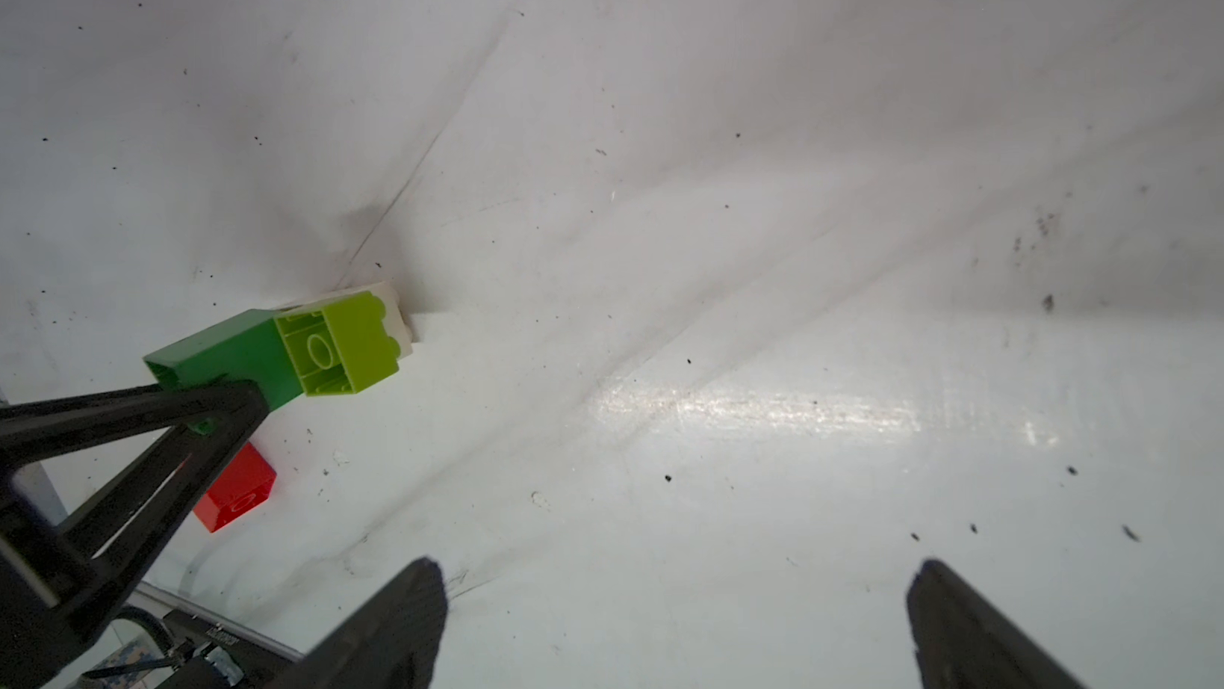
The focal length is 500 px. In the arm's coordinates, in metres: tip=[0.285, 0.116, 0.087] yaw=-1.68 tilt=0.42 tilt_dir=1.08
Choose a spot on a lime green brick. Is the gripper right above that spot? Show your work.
Lime green brick: at (343, 353)
Going straight down, the gripper lands at: (769, 403)
Error right in the picture ~ -0.147 m
Error up in the picture ~ 0.007 m
Picture right, in the arm's axes = (cos(yaw), sin(yaw)) = (cos(-1.68), sin(-1.68)) = (-0.109, -0.994)
Picture up, in the arm's axes = (-sin(yaw), cos(yaw)) = (0.994, -0.109)
Move = error right * picture right + error up * picture up = -0.147 * (-0.109, -0.994) + 0.007 * (0.994, -0.109) = (0.023, 0.145) m
Target = tip + move = (0.285, 0.116) + (0.023, 0.145) = (0.308, 0.261) m
Distance to move = sqrt(0.023**2 + 0.145**2) = 0.147 m
Lined up (within 0.02 m)? 0.147 >= 0.02, so no
